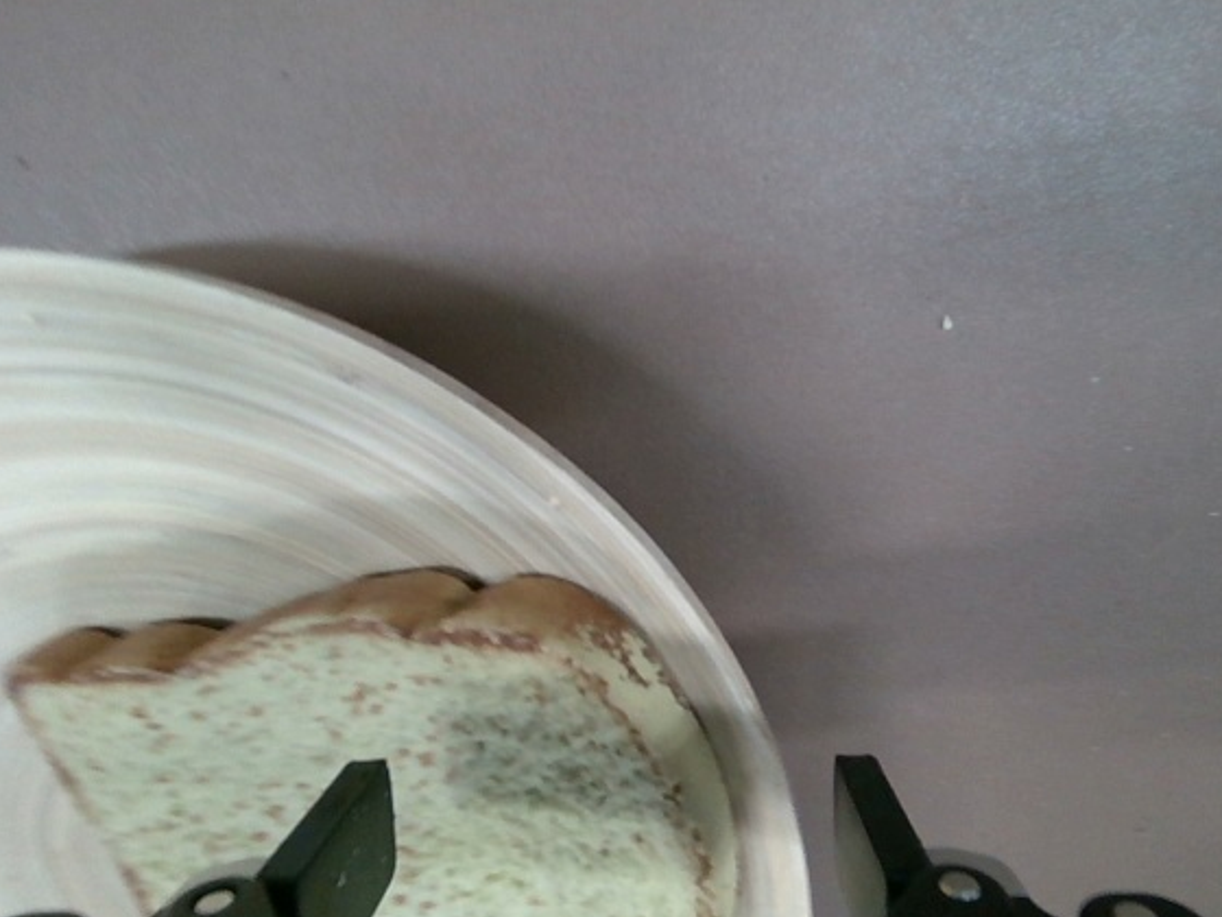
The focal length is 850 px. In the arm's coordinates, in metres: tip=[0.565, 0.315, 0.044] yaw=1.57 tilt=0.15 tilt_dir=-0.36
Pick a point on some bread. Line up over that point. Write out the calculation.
Bread: pixel (564, 817)
Going straight down, the gripper lands at: (616, 759)
Gap right in the picture: about -0.012 m
Gap up in the picture: about -0.016 m
Picture right, in the arm's axes = (cos(yaw), sin(yaw)) = (cos(1.57), sin(1.57)) = (0.001, 1.000)
Picture up, in the arm's axes = (-sin(yaw), cos(yaw)) = (-1.000, 0.001)
Move = gap right * picture right + gap up * picture up = -0.012 * (0.001, 1.000) + (-0.016) * (-1.000, 0.001) = (0.016, -0.012) m
New position = tip + move = (0.565, 0.315) + (0.016, -0.012) = (0.581, 0.303) m
Distance to move = sqrt(0.016^2 + (-0.012)^2) = 0.02000 m
Lined up before moving (within 0.02 m)? 0.02000 >= 0.02, so no
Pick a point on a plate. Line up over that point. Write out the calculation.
Plate: pixel (190, 446)
Going straight down, the gripper lands at: (616, 759)
Gap right in the picture: about -0.088 m
Gap up in the picture: about 0.062 m
Picture right, in the arm's axes = (cos(yaw), sin(yaw)) = (cos(1.57), sin(1.57)) = (0.001, 1.000)
Picture up, in the arm's axes = (-sin(yaw), cos(yaw)) = (-1.000, 0.001)
Move = gap right * picture right + gap up * picture up = -0.088 * (0.001, 1.000) + 0.062 * (-1.000, 0.001) = (-0.062, -0.088) m
New position = tip + move = (0.565, 0.315) + (-0.062, -0.088) = (0.503, 0.227) m
Distance to move = sqrt((-0.062)^2 + (-0.088)^2) = 0.108 m
Lined up before moving (within 0.02 m)? 0.108 >= 0.02, so no
